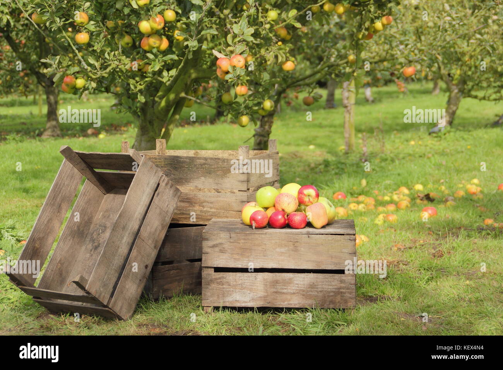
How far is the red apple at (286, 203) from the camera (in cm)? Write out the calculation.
Edge pixels: (274, 203), (298, 203)
Actual size: about 17.8 cm
Apparent size = 298 - 274 = 24 px
Focal length: about 520 px
Distance from the camera = focal length * actual size / apparent size = 520 * 17.8 / 24 = 385.7 cm
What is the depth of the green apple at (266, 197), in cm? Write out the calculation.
Edge pixels: (256, 193), (279, 193)
Actual size: about 17.5 cm
Apparent size = 279 - 256 = 23 px
Distance from the camera = focal length * actual size / apparent size = 520 * 17.5 / 23 = 395.7 cm
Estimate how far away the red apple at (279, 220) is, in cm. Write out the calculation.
Edge pixels: (268, 219), (287, 219)
Actual size: about 13.5 cm
Apparent size = 287 - 268 = 19 px
Distance from the camera = focal length * actual size / apparent size = 520 * 13.5 / 19 = 369.5 cm
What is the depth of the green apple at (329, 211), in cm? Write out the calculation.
Edge pixels: (320, 196), (332, 223)
Actual size: about 21.3 cm
Apparent size = sqrt((332 - 320)^2 + (223 - 196)^2) = 30 px
Distance from the camera = focal length * actual size / apparent size = 520 * 21.3 / 30 = 369.2 cm
